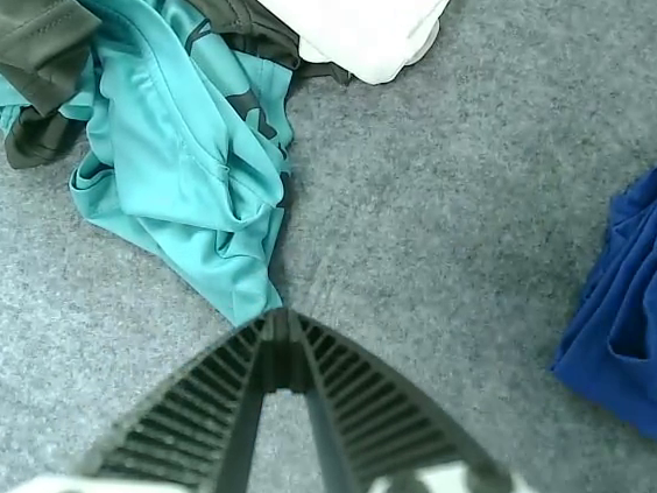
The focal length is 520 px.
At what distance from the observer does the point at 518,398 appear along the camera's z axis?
0.292 meters

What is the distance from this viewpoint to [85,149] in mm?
322

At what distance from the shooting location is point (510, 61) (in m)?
0.319

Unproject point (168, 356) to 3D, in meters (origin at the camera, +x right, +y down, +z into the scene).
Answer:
(-0.092, 0.063, 0.303)

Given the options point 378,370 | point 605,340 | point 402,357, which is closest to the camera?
point 378,370

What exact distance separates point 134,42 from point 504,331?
25.8 cm

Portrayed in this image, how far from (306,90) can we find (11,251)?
0.669 feet

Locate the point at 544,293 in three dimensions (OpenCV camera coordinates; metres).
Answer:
(0.121, 0.026, 0.299)

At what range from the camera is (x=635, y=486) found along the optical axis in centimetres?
28.4

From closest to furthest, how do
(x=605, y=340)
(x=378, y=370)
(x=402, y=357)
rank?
(x=378, y=370)
(x=605, y=340)
(x=402, y=357)

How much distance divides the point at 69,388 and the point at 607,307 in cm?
29.8

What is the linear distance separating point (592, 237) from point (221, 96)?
0.220 meters

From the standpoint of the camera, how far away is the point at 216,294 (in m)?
0.285

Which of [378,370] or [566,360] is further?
[566,360]

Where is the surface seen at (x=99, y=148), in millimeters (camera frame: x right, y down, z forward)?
(-132, -56, 301)

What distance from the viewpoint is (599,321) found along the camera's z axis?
27.3cm

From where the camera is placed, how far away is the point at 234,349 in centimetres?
11.4

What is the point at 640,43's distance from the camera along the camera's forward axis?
1.040 feet

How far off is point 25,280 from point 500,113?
0.986 ft

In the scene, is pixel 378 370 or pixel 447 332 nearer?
pixel 378 370

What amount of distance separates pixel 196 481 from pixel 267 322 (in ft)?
0.159

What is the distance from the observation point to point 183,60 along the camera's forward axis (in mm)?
271

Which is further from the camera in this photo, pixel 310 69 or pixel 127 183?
pixel 310 69
